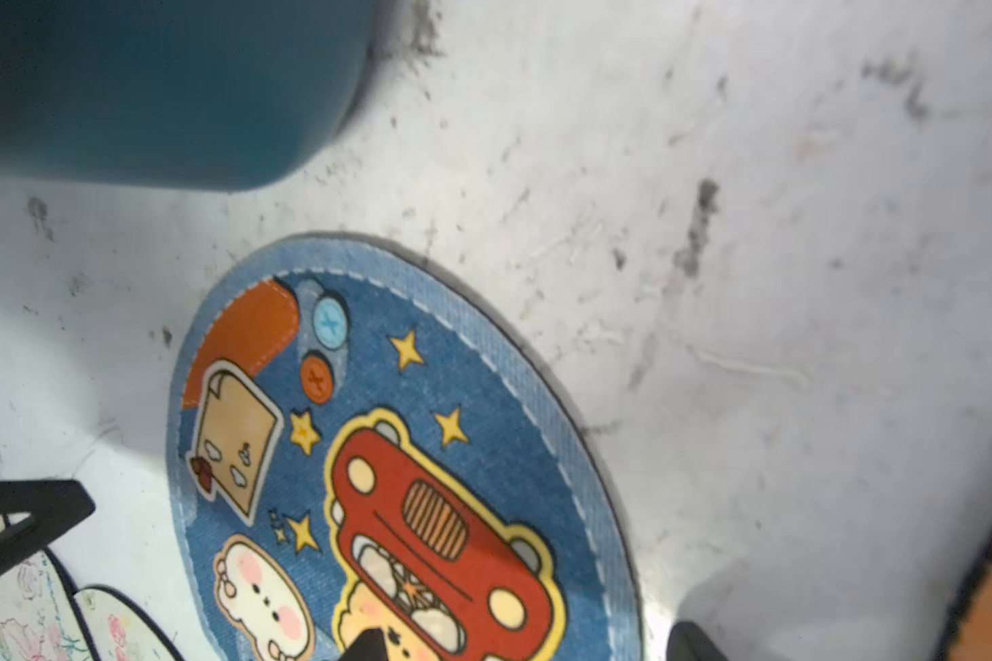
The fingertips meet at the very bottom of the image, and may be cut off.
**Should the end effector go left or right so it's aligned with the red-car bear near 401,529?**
Left for the red-car bear near 401,529.

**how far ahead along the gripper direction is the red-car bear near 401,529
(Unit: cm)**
The red-car bear near 401,529: 3.5 cm.

